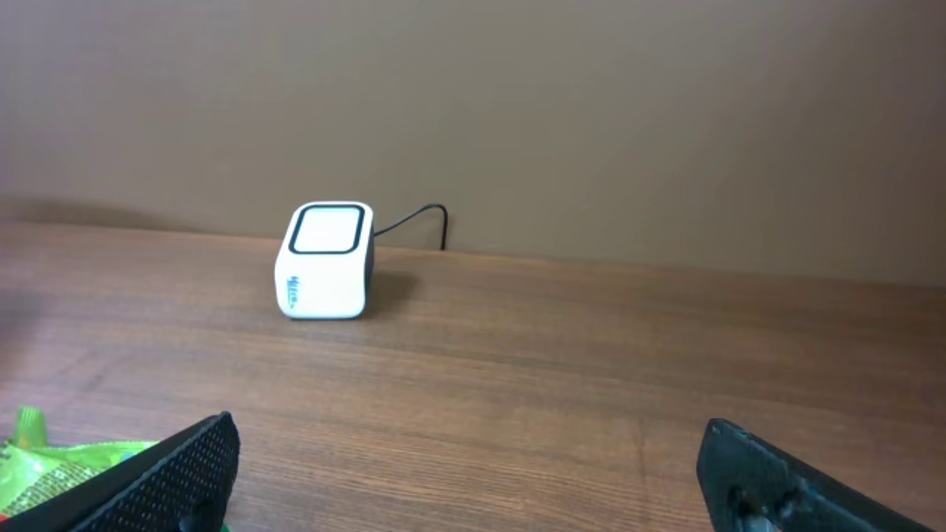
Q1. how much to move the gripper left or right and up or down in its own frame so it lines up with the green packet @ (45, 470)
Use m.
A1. left 0.236, down 0.143

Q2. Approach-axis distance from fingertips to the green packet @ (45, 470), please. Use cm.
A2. 11.9

